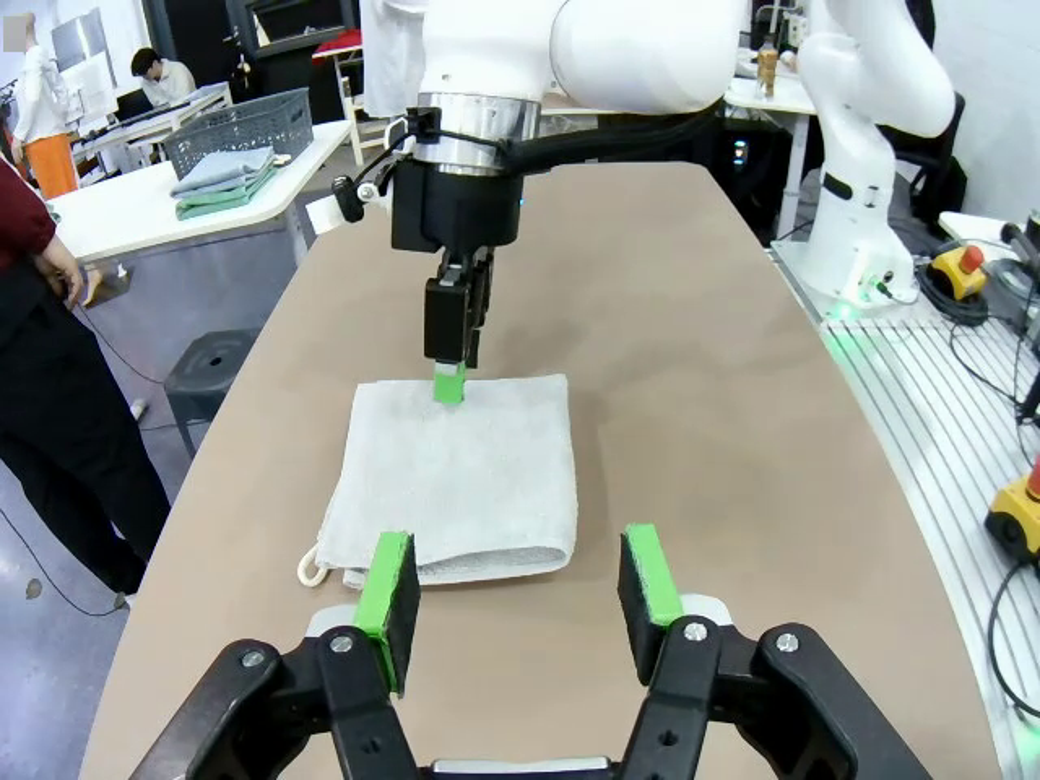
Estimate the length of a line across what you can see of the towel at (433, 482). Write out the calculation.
True span ~ 18.2 cm
Opposite edges: (337, 486), (574, 477)
Apparent span = sqrt((574 - 337)**2 + (486 - 477)**2) = 237 px
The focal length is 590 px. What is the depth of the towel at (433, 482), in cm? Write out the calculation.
Depth = focal length * true span / apparent span = 590 * 18.2 / 237 = 45.3 cm
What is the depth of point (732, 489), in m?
0.41
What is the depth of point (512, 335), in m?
0.57
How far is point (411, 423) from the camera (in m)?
0.49
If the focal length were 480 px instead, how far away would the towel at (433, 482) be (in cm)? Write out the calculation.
Depth = focal length * true span / apparent span = 480 * 18.2 / 237 = 36.9 cm
